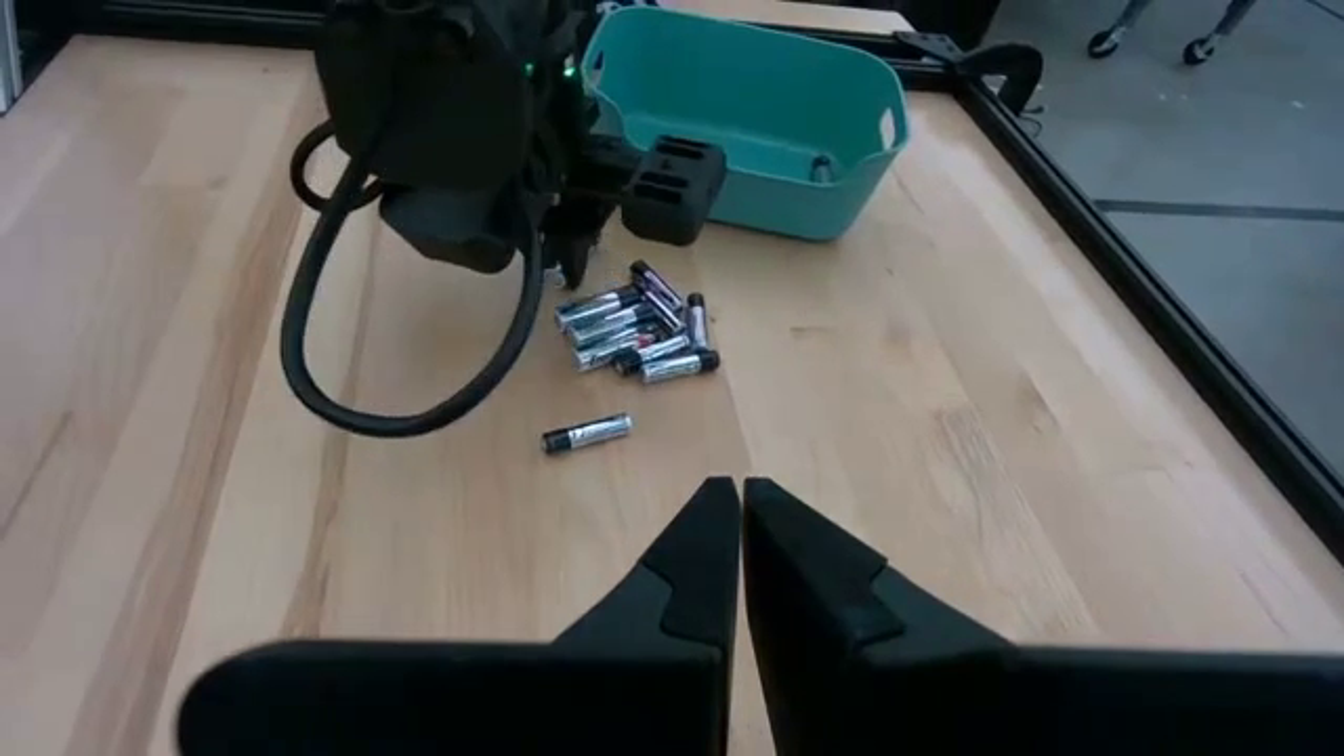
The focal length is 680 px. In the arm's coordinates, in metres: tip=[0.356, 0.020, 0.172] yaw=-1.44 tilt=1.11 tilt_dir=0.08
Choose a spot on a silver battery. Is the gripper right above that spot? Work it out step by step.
Silver battery: pixel (633, 316)
Going straight down, the gripper lands: below the picture
Gap right in the picture ≈ -0.020 m
Gap up in the picture ≈ 0.222 m
Picture right, in the arm's axes = (cos(yaw), sin(yaw)) = (cos(-1.44), sin(-1.44)) = (0.130, -0.991)
Picture up, in the arm's axes = (-sin(yaw), cos(yaw)) = (0.991, 0.130)
Move = gap right × picture right + gap up × picture up = -0.020 × (0.130, -0.991) + 0.222 × (0.991, 0.130) = (0.217, 0.049) m
Target = tip + move = (0.356, 0.020) + (0.217, 0.049) = (0.573, 0.069) m
Length of the move = √(0.217² + 0.049²) = 0.222 m
Lined up (within 0.02 m)? 0.222 ≥ 0.02, so no
